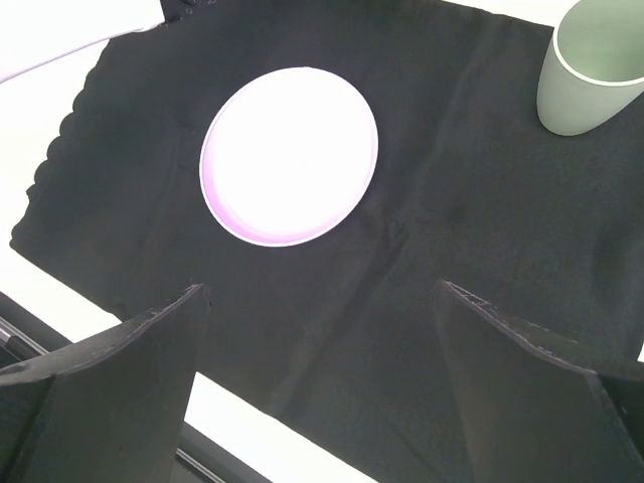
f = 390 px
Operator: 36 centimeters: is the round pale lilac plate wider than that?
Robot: no
